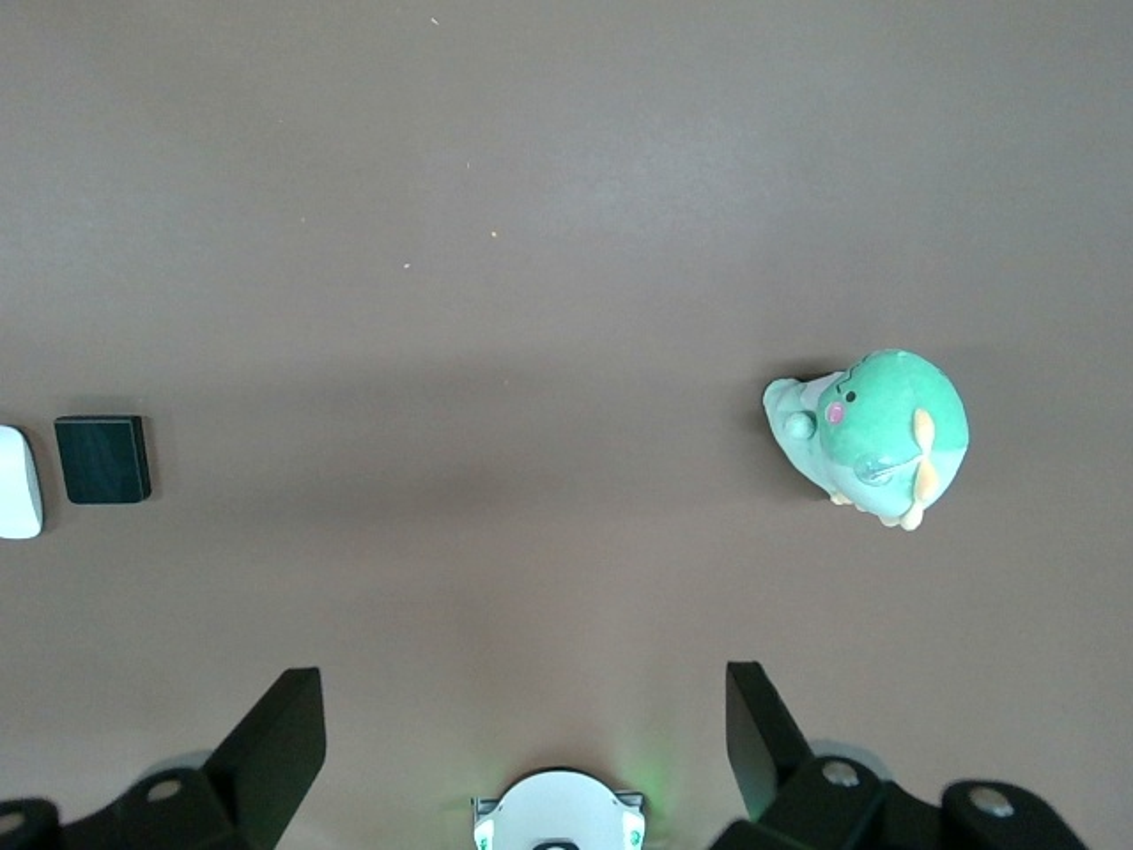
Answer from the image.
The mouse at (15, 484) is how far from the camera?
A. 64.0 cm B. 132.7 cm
A
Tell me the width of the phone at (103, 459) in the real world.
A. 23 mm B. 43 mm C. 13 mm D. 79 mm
D
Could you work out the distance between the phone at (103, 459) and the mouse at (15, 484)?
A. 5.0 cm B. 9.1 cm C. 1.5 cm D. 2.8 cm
B
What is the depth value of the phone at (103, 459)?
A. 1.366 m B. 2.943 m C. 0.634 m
C
